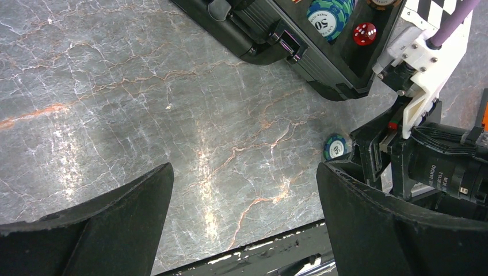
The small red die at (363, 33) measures 2.4 cm across.
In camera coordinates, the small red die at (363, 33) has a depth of 26.8 cm.
